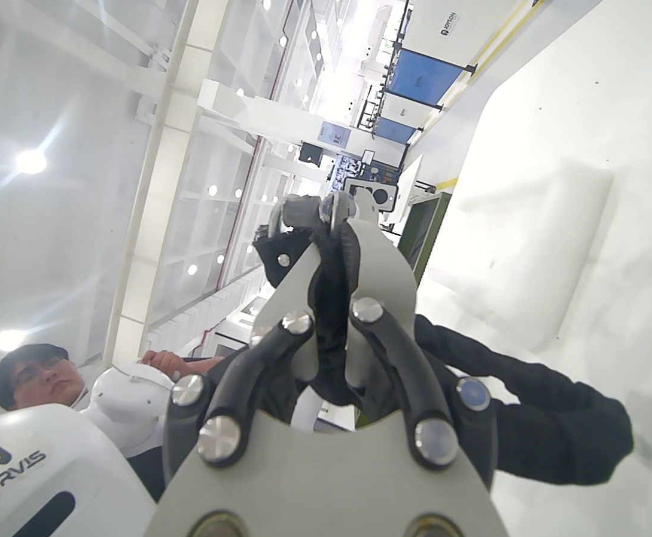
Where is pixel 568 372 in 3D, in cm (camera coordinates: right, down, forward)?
(20.1, 8.7, 23.0)

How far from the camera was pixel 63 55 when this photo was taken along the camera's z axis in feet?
8.149

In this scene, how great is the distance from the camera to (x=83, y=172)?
10.227 ft

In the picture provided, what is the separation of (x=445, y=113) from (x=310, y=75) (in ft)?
10.752

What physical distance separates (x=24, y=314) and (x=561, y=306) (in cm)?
451.2

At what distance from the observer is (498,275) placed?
0.344 m

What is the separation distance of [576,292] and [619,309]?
45 mm

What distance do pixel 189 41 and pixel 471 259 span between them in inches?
183.71

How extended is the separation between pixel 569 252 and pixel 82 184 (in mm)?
4284

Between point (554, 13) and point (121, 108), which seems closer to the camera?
point (554, 13)

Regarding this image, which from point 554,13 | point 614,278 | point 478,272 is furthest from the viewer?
point 554,13

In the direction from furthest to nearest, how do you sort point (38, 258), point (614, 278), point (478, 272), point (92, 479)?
point (38, 258) > point (478, 272) > point (92, 479) > point (614, 278)

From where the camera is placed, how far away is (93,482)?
29.1 cm

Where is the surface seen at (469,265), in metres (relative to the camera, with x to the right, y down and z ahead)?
(0.218, -0.004, 0.429)

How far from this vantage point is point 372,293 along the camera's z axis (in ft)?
0.326

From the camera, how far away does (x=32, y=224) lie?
2.814 m

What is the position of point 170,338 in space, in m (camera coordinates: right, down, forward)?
(-2.564, 1.162, 4.808)

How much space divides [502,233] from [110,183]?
436.7cm

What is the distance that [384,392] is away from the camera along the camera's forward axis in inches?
3.19

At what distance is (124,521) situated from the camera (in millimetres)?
294

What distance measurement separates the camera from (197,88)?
354.4 cm

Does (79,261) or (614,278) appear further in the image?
(79,261)
